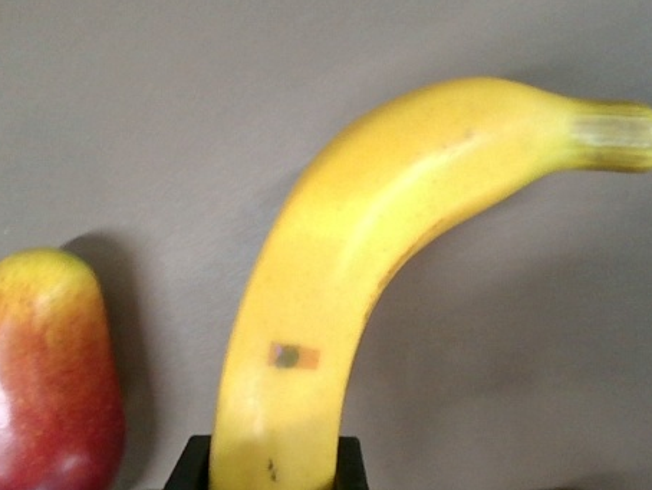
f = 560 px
depth to the spot at pixel (576, 130)	14 cm.
the yellow banana at (332, 326) z-depth	14 cm.
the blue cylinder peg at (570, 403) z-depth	Can't see any blue cylinder peg.
distance camera to the red-and-yellow mango	19 cm.
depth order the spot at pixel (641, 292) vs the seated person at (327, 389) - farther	Can't see any seated person.
